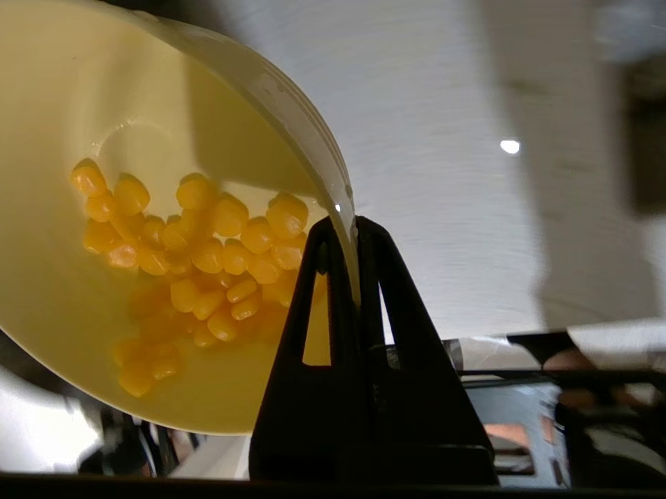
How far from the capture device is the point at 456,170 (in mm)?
368

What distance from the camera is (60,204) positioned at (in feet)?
0.594

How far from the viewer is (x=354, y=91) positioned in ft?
1.185

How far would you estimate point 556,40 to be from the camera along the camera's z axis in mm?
300

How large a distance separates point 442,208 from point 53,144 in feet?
0.988

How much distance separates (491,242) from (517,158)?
0.079m

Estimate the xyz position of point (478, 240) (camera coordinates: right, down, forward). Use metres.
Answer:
(0.126, -0.007, 0.398)

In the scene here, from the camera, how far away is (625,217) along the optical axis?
353mm

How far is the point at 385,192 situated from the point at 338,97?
0.091 metres

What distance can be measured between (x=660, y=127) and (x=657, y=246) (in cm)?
9.5

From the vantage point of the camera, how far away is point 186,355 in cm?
18.8

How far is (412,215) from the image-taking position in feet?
1.323

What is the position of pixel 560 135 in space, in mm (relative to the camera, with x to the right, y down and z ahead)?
(165, -83, 333)

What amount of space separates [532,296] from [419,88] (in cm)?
21.1

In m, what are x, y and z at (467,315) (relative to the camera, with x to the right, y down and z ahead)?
(0.129, 0.064, 0.440)

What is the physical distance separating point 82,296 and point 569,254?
361 millimetres

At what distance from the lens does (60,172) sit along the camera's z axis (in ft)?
0.575

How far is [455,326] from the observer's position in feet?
1.476
